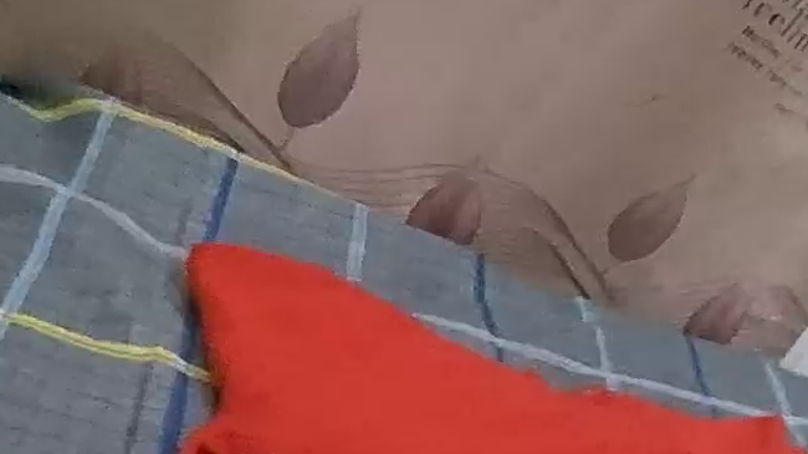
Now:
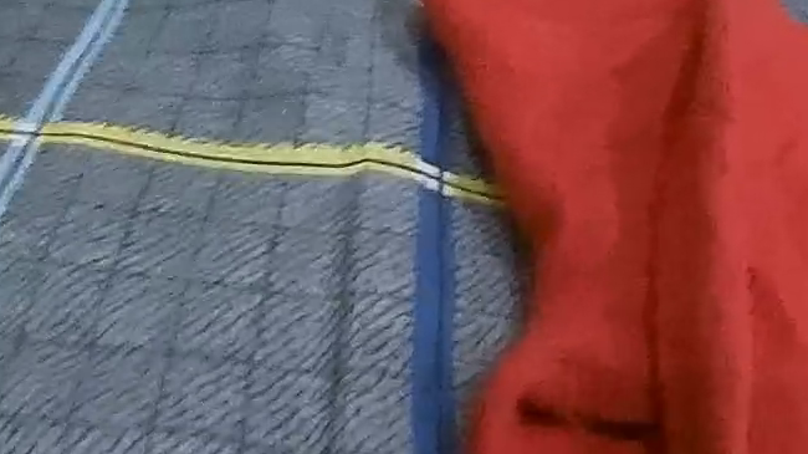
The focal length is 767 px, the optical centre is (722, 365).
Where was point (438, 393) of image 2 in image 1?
[169, 449]
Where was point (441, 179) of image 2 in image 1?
[186, 368]
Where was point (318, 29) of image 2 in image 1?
[137, 288]
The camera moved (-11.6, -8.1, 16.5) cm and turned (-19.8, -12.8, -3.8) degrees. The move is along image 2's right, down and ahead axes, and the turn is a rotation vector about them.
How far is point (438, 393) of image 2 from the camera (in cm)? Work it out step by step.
Same point in image 1: (169, 449)
Lens distortion: too large to triangulate
Depth by eye ≈ 13.3 cm
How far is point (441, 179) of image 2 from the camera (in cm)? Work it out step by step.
Same point in image 1: (186, 368)
Lens distortion: too large to triangulate
Depth by eye ≈ 16.4 cm
